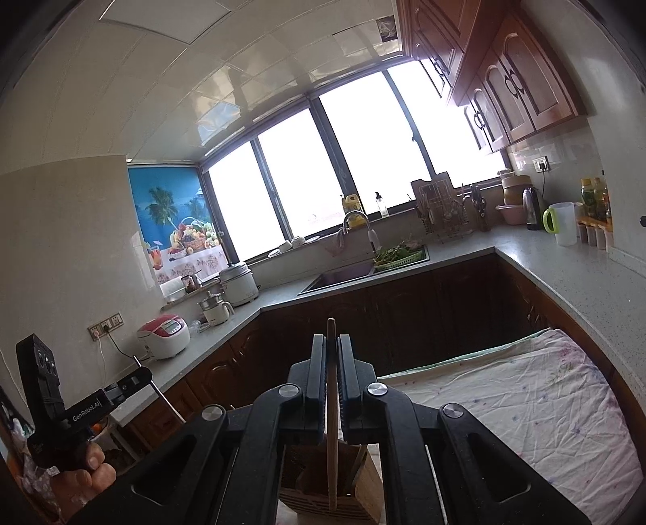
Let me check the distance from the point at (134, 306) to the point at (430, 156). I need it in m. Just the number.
2.330
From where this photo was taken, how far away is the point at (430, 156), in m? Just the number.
1.610
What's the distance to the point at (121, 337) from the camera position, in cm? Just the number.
108.2
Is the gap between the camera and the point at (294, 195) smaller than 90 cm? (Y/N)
N.
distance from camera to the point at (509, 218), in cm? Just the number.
118.6
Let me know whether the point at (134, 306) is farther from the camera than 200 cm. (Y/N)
N.
